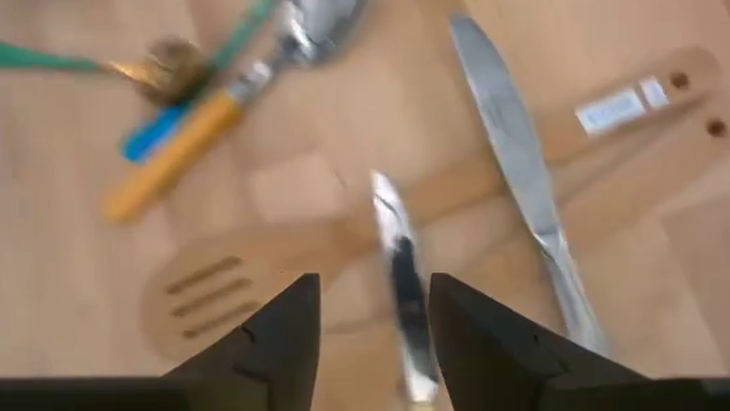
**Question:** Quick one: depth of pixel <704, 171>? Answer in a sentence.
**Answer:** From the lens, pixel <704, 171> is about 19.9 cm away.

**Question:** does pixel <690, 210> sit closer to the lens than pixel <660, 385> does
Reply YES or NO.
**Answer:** NO

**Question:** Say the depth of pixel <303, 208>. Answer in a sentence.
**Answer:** The camera depth at pixel <303, 208> is 21.7 cm.

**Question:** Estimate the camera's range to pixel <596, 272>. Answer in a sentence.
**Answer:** The z-distance from the camera to pixel <596, 272> is 19.8 cm.

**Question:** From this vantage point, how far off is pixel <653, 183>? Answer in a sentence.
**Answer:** The photo places pixel <653, 183> at a depth of 19.9 cm.

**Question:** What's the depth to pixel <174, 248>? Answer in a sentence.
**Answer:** In camera coordinates, pixel <174, 248> has a depth of 22.2 cm.

